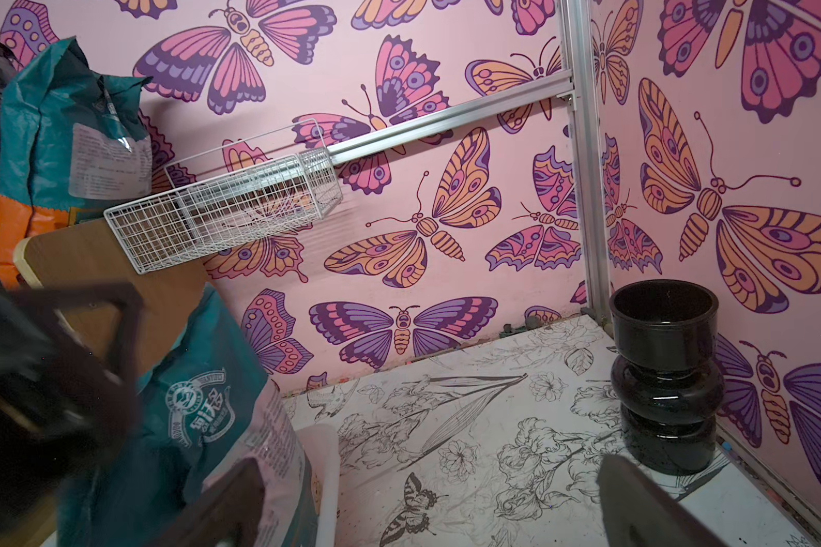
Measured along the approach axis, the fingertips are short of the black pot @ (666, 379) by 21.2 cm.
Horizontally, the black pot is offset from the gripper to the right.
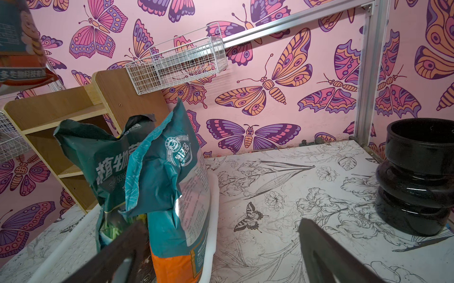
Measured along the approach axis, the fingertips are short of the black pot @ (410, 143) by 15.5 cm.
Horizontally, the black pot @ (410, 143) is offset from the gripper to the right.
